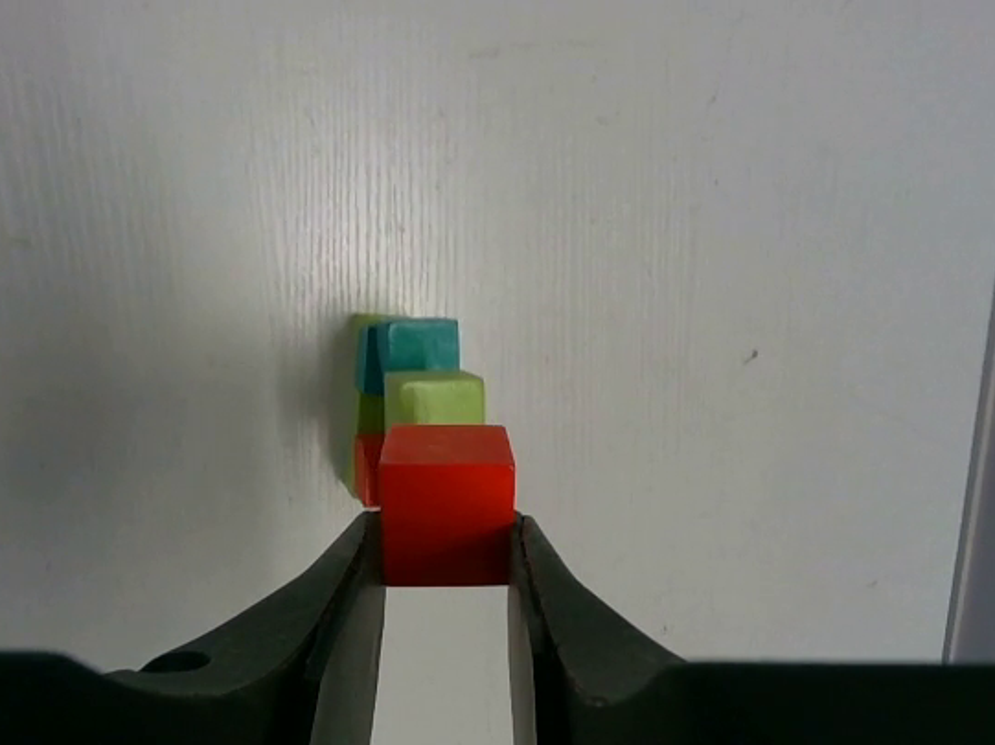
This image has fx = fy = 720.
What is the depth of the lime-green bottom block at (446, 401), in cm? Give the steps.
Actual span ~ 2.8 cm
Opposite edges: (385, 401), (484, 401)
Apparent span = 484 - 385 = 99 px
Distance = focal length * actual span / apparent span = 720 * 2.8 / 99 = 20.4 cm
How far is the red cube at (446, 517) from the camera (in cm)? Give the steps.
Actual span ~ 3.2 cm
Opposite edges: (446, 425), (446, 584)
Apparent span = 584 - 425 = 159 px
Distance = focal length * actual span / apparent span = 720 * 3.2 / 159 = 14.5 cm
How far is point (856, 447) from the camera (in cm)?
40.7
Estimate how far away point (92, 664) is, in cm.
29.9
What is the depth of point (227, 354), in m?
0.291
